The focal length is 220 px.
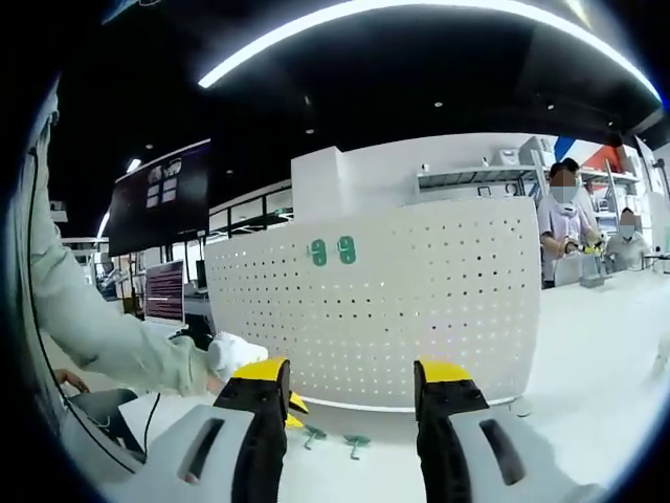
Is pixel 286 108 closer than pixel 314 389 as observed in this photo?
No

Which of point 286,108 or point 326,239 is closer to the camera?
point 326,239

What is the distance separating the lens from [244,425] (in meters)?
0.04

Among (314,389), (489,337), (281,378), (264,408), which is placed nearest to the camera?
(264,408)

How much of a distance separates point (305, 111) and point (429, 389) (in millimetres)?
2900

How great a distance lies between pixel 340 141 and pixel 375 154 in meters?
0.54

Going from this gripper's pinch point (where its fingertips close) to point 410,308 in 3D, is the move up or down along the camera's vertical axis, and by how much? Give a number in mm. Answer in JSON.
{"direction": "down", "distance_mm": 23}

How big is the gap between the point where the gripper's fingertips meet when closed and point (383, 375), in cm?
27.6

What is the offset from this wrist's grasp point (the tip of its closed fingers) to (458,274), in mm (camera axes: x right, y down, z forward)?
(156, -31, 177)

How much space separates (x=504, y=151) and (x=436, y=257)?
8.469ft

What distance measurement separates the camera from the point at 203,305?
2.35 meters

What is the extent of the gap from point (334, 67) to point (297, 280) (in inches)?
91.50

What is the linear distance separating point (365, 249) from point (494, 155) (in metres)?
2.80

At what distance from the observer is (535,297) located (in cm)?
26.0

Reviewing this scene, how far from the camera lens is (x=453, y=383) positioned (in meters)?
0.07

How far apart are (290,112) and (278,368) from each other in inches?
113.46

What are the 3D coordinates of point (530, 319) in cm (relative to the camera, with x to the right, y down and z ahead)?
(30.3, 10.1, 26.3)

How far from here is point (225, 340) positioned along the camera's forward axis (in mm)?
233

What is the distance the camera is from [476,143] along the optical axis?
2.31 metres

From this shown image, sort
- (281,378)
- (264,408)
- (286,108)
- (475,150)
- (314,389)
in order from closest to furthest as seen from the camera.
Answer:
(264,408) → (281,378) → (314,389) → (286,108) → (475,150)

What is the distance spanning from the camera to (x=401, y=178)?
2713 millimetres

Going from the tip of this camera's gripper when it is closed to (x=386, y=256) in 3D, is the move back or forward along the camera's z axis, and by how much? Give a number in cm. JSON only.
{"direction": "forward", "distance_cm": 21.1}

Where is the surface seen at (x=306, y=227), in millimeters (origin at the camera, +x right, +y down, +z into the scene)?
(-71, -53, 381)

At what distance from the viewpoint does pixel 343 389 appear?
1.240ft

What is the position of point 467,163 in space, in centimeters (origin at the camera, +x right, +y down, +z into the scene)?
(156.5, -122.2, 238.8)

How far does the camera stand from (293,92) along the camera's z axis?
1.90 metres

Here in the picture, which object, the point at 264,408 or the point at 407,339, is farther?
the point at 407,339
